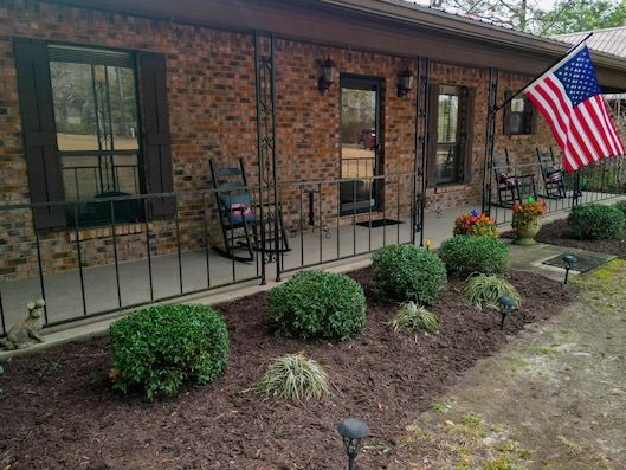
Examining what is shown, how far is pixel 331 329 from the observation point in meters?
3.49

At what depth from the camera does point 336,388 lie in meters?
2.90

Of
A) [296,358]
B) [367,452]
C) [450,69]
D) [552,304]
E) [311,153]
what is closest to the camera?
[367,452]

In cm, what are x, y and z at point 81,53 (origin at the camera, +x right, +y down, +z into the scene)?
(-213, -166, 491)

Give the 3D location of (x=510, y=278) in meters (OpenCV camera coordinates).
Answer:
(1.91, 0.42, 4.99)

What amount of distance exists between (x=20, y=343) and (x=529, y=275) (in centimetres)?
441

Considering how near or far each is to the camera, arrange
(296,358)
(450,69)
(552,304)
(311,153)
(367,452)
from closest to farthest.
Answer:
(367,452), (296,358), (552,304), (311,153), (450,69)

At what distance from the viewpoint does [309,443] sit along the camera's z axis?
2.42 meters

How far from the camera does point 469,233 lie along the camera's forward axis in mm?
5520

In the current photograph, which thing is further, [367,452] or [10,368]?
[10,368]

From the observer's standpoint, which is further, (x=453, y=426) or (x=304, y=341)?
(x=304, y=341)

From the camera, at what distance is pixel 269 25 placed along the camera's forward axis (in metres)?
4.00

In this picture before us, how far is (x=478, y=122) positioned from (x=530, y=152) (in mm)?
1947

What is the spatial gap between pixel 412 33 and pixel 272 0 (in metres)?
1.78

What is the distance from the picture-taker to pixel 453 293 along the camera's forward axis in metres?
4.56

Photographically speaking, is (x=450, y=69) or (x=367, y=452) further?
(x=450, y=69)

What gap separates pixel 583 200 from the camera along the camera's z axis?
9955mm

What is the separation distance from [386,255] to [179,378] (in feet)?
6.83

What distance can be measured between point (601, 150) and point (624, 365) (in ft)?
11.4

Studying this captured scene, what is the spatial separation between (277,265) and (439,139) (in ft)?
16.9

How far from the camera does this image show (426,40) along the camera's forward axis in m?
5.30

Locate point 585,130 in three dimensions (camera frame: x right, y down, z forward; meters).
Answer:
(3.12, -1.19, 5.91)

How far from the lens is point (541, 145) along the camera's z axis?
420 inches
